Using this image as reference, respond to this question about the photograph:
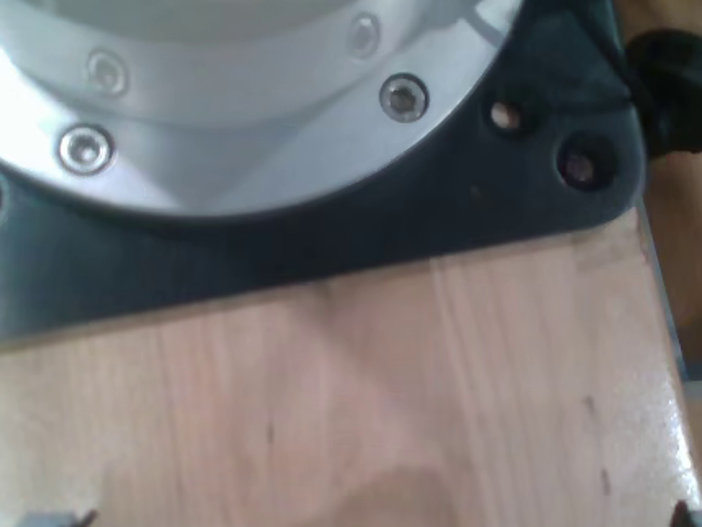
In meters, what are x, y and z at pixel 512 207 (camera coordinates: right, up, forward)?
(0.029, 0.010, 0.178)

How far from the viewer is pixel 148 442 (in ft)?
0.570

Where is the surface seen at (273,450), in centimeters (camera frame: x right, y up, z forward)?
(-1.4, -3.3, 17.5)

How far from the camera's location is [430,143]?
0.174 m

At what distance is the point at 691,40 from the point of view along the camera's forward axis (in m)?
0.181

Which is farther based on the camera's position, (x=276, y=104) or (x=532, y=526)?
(x=532, y=526)

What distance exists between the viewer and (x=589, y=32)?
0.181m

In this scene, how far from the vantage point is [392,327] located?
18.0 centimetres

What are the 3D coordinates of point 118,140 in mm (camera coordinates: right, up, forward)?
(-34, 18, 148)

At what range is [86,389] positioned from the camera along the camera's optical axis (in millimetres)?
174

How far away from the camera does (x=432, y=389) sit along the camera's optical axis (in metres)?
0.179

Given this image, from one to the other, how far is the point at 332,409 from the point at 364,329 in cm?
1.5

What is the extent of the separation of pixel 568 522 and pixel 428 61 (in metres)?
0.086

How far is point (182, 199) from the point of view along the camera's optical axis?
16.3cm

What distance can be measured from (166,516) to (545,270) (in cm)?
8.0

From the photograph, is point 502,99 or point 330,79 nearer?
point 330,79

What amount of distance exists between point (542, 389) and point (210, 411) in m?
0.059

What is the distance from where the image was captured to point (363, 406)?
0.178 m

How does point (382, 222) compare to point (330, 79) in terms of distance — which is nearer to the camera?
point (330, 79)

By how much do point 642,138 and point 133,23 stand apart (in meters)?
0.111

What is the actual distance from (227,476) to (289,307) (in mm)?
31
